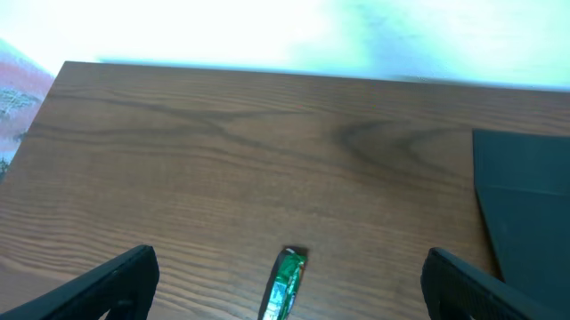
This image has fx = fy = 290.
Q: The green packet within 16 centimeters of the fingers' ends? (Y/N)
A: N
